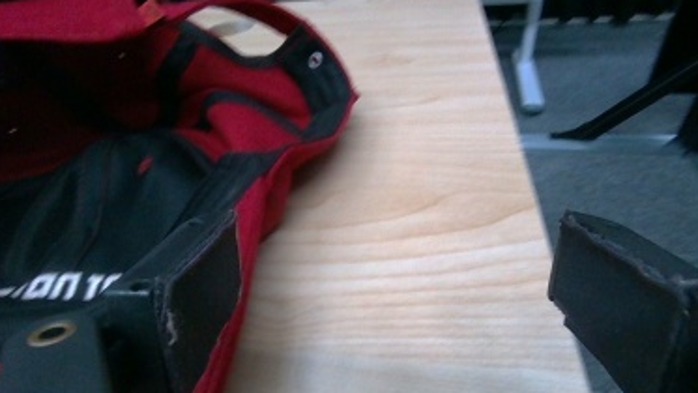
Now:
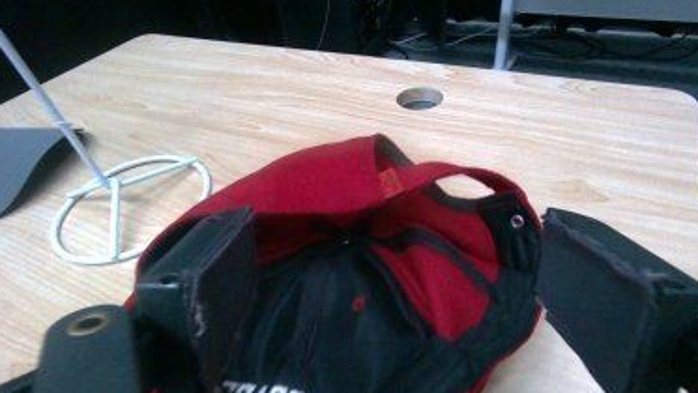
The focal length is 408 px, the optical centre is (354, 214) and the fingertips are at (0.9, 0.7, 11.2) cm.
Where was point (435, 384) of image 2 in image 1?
[226, 190]
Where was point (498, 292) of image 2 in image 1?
[308, 129]
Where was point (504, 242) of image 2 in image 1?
[308, 86]
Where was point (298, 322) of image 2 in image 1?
[76, 213]
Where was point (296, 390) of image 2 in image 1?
[70, 272]
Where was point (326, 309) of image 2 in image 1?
[111, 190]
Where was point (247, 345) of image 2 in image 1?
[7, 244]
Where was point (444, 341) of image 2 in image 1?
[241, 154]
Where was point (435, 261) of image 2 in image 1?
[234, 111]
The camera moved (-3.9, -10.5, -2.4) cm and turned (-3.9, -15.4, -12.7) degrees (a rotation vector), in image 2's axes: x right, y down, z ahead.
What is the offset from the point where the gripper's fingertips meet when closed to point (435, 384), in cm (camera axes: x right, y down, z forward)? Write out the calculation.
In image 1: (226, 190)
Lens distortion: small
Corrected for the turn = (226, 190) rotated by (3.9, 15.4, 12.7) degrees = (349, 149)
Parallax in y = 149 − 384 = -235 px
Pixels from centre = 149 − 214 = -65 px
Depth = (focal length × move down − pixels from centre × move ahead) ÷ parallax = (408 × (-10.5) − (-65) × (-2.4)) ÷ (-235) = (-4284 − 156) ÷ (-235) = -4440 ÷ (-235) = 18.9 cm
Right of the camera = (x − centre x) × depth ÷ focal length = (435 − 354) × 18.9 ÷ 408 = 3.8 cm
Down from the camera = (y − centre y) × depth ÷ focal length = (384 − 214) × 18.9 ÷ 408 = 7.9 cm
Offset = (right, down, depth) − fingertips = (3.8, 7.9, 18.9) − (0.9, 0.7, 11.2) = (2.9, 7.2, 7.7) cm
Between the fingers? no
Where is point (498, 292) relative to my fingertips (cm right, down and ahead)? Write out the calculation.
In image 1: (308, 129)
Lens distortion: small
Corrected for the turn = (308, 129) rotated by (3.9, 15.4, 12.7) degrees = (441, 102)
Parallax in y = 102 − 292 = -190 px
Pixels from centre = 102 − 214 = -112 px
Depth = (focal length × move down − pixels from centre × move ahead) ÷ parallax = (408 × (-10.5) − (-112) × (-2.4)) ÷ (-190) = (-4284 − 268.8) ÷ (-190) = -4552.8 ÷ (-190) = 24.0 cm
Right of the camera = (x − centre x) × depth ÷ focal length = (498 − 354) × 24.0 ÷ 408 = 8.5 cm
Down from the camera = (y − centre y) × depth ÷ focal length = (292 − 214) × 24.0 ÷ 408 = 4.6 cm
Offset = (right, down, depth) − fingertips = (8.5, 4.6, 24.0) − (0.9, 0.7, 11.2) = (7.6, 3.9, 12.8) cm
Between the fingers? no
